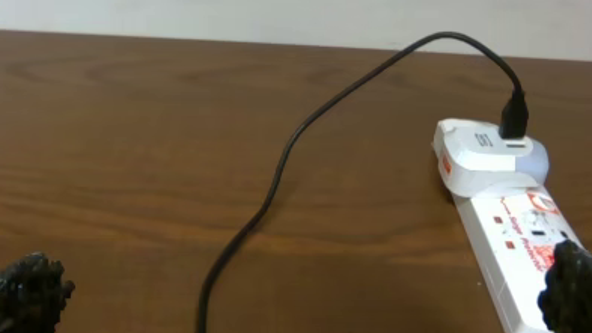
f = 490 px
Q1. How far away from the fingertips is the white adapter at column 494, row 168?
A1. 27.5 cm, roughly.

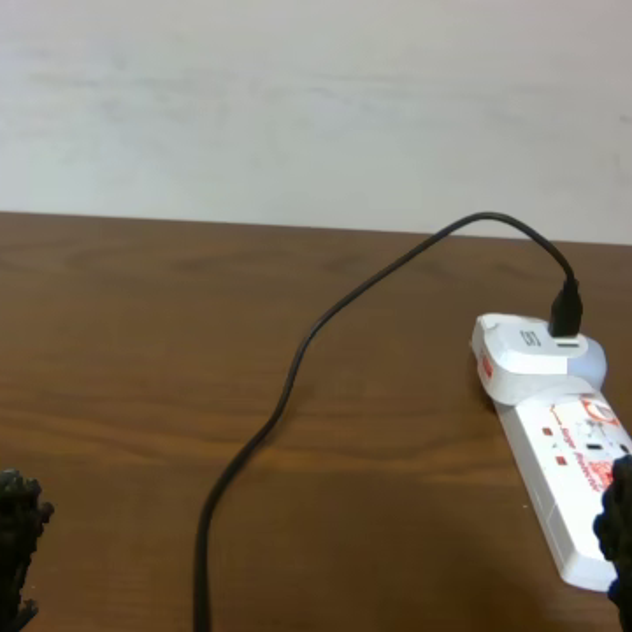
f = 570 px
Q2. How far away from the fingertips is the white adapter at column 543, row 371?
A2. 27.5 cm, roughly.

